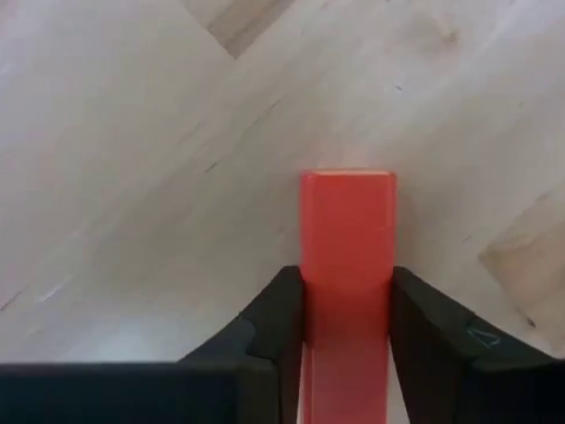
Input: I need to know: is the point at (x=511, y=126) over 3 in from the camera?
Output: Yes.
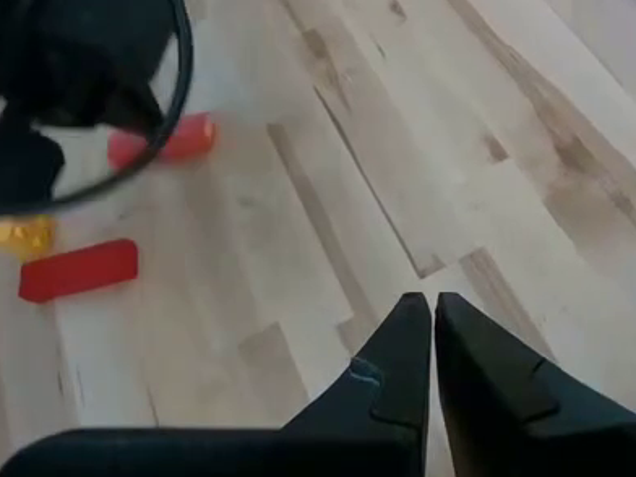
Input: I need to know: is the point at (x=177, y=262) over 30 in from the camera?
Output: No.
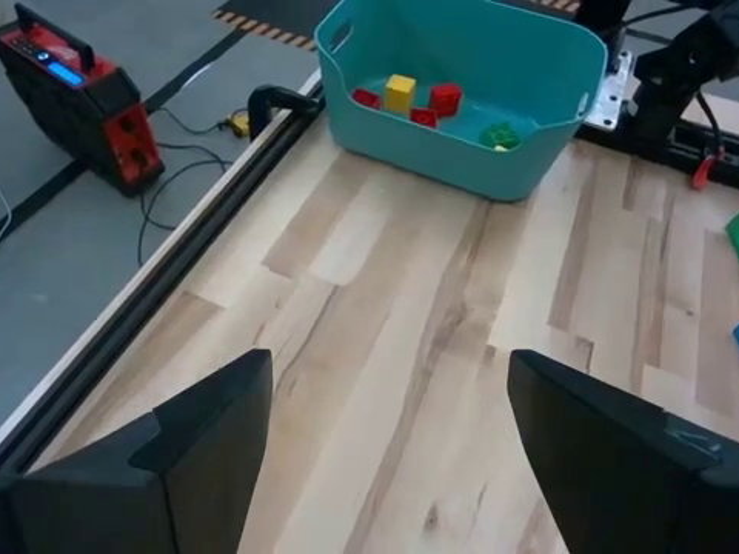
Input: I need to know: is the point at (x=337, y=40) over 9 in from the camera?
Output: Yes.
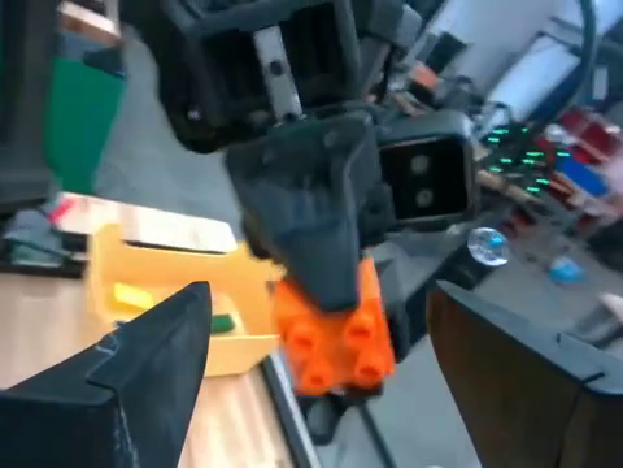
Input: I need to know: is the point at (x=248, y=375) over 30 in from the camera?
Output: No.
